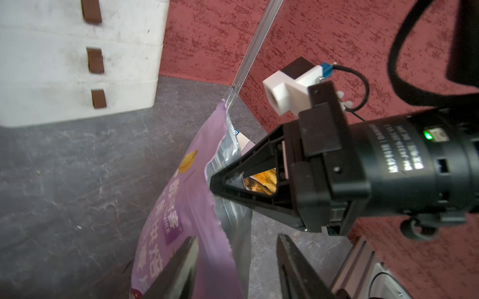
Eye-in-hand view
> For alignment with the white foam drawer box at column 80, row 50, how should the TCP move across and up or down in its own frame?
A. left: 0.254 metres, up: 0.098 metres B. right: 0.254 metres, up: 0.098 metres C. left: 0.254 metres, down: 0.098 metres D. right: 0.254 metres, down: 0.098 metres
A
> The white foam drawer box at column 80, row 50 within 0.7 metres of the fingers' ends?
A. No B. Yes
B
